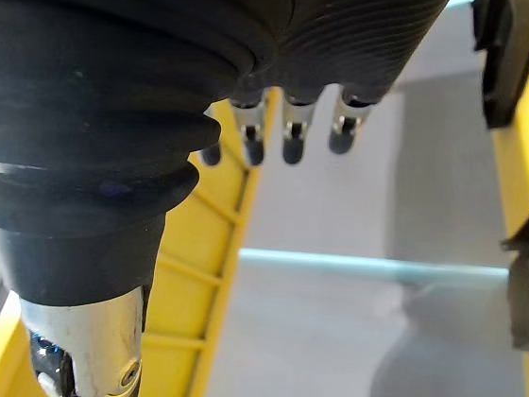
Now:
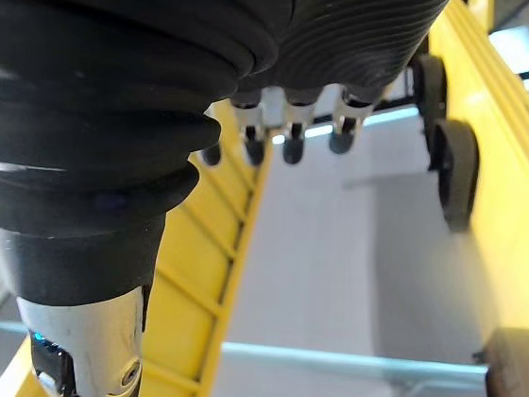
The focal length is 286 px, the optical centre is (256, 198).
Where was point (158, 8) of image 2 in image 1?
on the gripper
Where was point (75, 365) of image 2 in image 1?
on the gripper
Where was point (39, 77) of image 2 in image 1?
on the gripper
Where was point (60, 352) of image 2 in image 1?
on the gripper
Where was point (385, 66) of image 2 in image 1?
on the gripper
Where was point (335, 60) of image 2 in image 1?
on the gripper
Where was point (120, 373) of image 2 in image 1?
on the gripper
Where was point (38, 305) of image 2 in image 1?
on the gripper
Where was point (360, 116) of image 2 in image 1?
on the gripper
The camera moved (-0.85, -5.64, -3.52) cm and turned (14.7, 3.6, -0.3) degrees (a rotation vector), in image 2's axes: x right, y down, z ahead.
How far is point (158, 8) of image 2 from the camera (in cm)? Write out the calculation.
Same point in image 1: it moves with the camera, so can't triangulate
Depth ~ 4.0 cm
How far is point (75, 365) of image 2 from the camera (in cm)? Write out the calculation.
Same point in image 1: it moves with the camera, so can't triangulate
Depth ~ 6.9 cm
